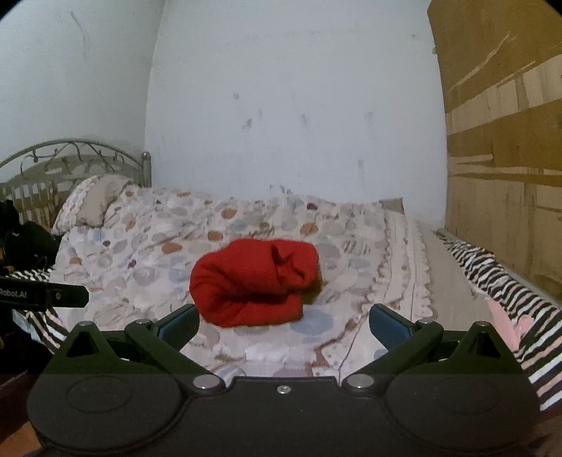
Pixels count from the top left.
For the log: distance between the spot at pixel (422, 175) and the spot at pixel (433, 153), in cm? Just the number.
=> 18
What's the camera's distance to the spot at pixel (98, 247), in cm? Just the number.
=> 80
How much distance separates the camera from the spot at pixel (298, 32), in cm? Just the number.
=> 149
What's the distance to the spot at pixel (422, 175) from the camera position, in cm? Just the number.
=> 153
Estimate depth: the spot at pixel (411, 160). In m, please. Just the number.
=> 1.53
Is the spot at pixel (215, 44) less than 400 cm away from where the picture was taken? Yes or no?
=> yes
